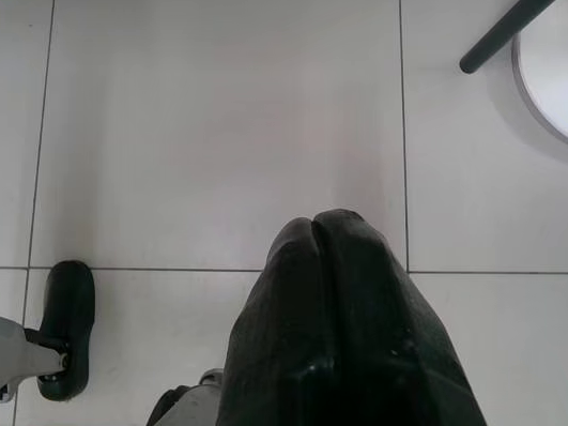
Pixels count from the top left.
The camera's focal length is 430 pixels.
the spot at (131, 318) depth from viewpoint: 25 in
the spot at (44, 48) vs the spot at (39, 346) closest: the spot at (39, 346)
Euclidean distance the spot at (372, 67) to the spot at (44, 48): 20 in
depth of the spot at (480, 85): 25 in
